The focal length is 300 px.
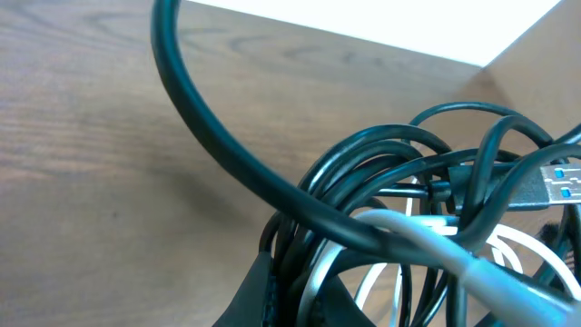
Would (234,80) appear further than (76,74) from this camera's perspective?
Yes

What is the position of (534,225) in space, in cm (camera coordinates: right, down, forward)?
(47.8, 12.2, 57.7)

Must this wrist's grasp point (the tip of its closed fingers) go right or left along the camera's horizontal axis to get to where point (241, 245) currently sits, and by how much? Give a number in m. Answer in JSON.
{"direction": "left", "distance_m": 0.058}

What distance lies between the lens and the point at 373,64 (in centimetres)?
64.8

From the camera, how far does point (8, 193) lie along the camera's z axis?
27.8 centimetres

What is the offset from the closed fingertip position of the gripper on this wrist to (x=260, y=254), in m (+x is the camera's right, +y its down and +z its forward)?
(-0.009, -0.006, -0.007)

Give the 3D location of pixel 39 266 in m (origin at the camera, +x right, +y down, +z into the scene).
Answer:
(-0.226, 0.091, 0.260)

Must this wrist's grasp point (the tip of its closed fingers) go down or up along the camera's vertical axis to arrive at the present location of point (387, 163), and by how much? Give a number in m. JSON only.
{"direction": "up", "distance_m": 0.034}

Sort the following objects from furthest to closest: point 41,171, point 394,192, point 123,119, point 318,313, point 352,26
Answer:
point 352,26 → point 123,119 → point 41,171 → point 394,192 → point 318,313

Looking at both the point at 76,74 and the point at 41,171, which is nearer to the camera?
the point at 41,171

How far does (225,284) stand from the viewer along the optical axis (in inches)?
12.22

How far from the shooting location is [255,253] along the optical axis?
1.111 feet

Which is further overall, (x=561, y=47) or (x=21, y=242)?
(x=561, y=47)

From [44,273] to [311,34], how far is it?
570 mm

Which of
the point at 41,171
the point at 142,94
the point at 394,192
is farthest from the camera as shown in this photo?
the point at 142,94

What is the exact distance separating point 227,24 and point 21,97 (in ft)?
1.06

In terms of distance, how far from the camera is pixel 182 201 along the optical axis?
337mm

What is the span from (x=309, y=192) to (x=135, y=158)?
12.09 inches

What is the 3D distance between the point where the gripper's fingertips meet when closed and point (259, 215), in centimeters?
27.4

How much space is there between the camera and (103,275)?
274mm

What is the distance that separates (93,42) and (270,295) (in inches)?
18.27

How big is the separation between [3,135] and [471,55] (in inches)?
39.69

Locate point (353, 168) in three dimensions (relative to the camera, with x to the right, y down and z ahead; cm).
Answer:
(2.2, 0.2, 10.7)

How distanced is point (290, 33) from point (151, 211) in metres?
0.43

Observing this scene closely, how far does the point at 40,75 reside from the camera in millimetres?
346

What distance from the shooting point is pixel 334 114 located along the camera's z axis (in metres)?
0.51

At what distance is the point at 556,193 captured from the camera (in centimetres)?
12.2
